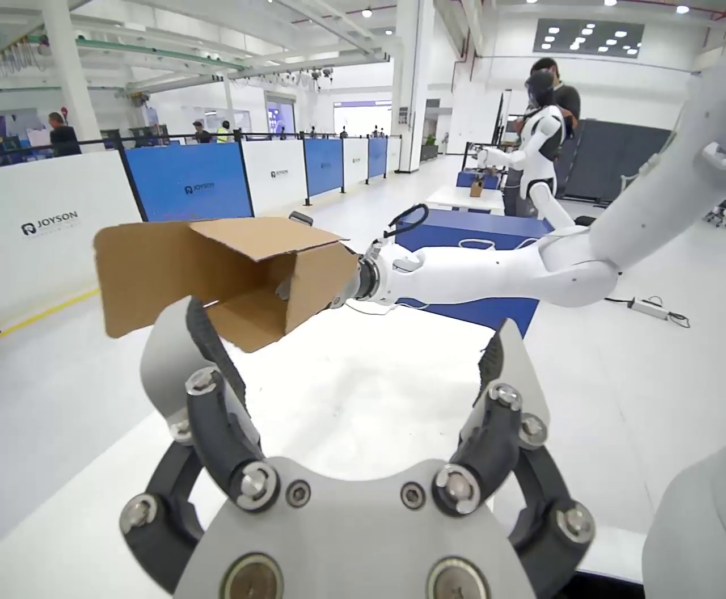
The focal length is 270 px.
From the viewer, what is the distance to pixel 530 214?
2119 mm

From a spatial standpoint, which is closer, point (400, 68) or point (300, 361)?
point (300, 361)

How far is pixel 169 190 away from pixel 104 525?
311.4 cm

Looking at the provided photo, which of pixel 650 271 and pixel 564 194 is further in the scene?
pixel 564 194

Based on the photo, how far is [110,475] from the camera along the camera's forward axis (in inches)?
15.57

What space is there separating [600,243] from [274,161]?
412.4 centimetres

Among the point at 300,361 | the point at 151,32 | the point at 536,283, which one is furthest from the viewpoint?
the point at 151,32

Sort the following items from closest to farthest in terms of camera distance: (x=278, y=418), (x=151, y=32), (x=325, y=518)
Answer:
1. (x=325, y=518)
2. (x=278, y=418)
3. (x=151, y=32)

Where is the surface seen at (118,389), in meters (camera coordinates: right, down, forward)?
(-1.195, 0.423, 1.320)

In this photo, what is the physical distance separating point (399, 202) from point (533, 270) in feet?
15.493

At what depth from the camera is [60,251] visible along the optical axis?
1966mm

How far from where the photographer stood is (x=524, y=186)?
2046 mm

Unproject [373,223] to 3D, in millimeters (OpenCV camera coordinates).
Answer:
(285, -1184, 3844)

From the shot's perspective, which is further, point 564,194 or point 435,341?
point 564,194

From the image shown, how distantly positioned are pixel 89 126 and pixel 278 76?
5.391m

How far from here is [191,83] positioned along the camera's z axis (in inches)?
206.09

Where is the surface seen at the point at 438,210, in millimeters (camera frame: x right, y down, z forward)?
(421, -477, 1338)

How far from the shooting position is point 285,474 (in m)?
0.063

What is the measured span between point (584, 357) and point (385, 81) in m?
6.997

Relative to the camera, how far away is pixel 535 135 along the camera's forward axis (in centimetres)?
177.7

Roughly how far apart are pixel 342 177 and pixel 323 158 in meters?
0.671

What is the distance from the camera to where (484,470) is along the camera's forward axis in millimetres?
66

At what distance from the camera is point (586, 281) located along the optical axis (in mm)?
384
